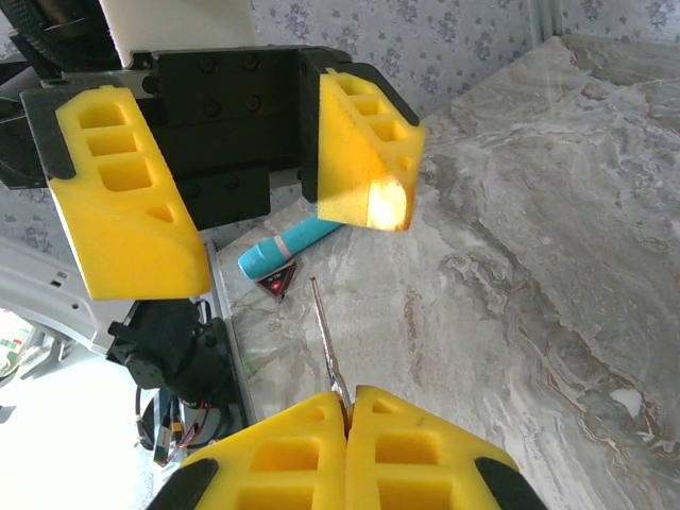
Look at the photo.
The 3D distance between the spot at pixel (413,163) and the spot at pixel (285,82) comes to 6.7cm.
The spot at pixel (164,145) lies at a distance from the spot at pixel (252,225) of about 59.5cm.
Relative to the camera, the spot at pixel (39,282) sits at a depth of 36.4cm.
In this image, the depth of the spot at pixel (164,145) is roughly 15.0cm.
The spot at pixel (215,66) has a depth from the camera of 14.5cm.
Between the spot at pixel (309,165) and the spot at pixel (413,163), the greater distance from the camera belongs to the spot at pixel (309,165).
